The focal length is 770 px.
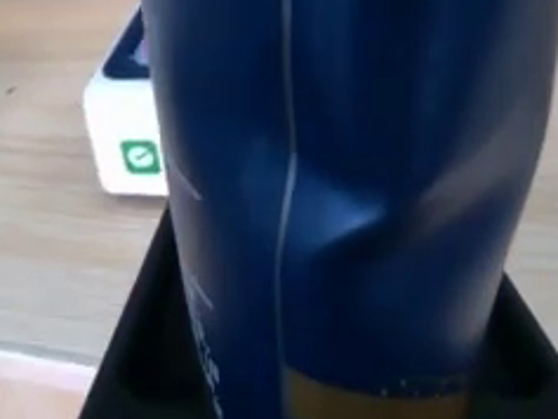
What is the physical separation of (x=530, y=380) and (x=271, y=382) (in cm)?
3.4

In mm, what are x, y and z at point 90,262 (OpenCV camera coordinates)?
(-81, 23, 323)

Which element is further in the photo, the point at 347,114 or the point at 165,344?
the point at 165,344

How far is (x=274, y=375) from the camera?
0.066m

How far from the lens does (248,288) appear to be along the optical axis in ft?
0.203

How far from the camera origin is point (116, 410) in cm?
7.7

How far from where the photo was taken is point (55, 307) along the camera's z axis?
306 mm

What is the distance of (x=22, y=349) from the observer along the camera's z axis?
0.291 m

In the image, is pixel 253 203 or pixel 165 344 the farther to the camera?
pixel 165 344

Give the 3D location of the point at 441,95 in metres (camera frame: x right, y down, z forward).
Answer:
(0.011, -0.008, 0.051)

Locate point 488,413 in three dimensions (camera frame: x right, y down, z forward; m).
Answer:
(0.022, 0.021, 0.080)

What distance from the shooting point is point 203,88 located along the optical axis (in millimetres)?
55

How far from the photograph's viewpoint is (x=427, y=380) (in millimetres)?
66

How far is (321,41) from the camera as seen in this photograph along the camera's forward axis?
0.161 ft

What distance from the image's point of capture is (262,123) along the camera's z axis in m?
0.054

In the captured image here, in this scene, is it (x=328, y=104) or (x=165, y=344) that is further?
(x=165, y=344)

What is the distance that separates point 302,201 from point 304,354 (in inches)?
0.58

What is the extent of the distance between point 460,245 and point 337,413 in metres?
0.019

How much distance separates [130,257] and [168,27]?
0.274 m

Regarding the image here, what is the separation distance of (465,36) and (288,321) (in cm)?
2.6

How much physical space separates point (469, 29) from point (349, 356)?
0.028 m
